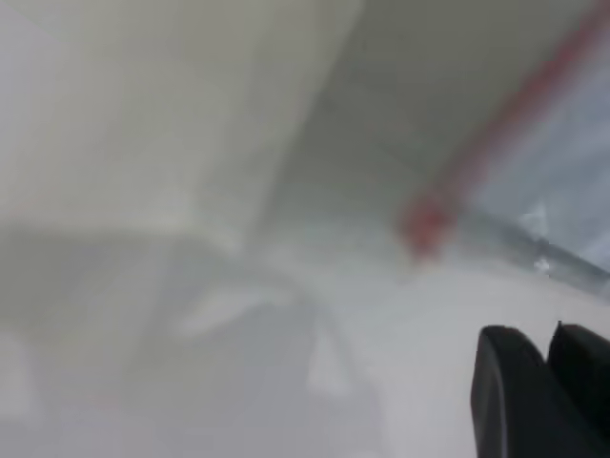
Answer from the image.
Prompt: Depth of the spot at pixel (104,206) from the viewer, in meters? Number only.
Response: 0.21

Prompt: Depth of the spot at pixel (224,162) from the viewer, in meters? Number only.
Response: 0.23

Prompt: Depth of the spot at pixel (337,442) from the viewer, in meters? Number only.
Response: 0.24

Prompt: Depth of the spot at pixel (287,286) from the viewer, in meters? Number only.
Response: 0.23

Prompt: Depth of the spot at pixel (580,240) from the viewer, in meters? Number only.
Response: 0.29

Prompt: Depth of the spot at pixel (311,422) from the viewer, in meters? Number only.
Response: 0.24

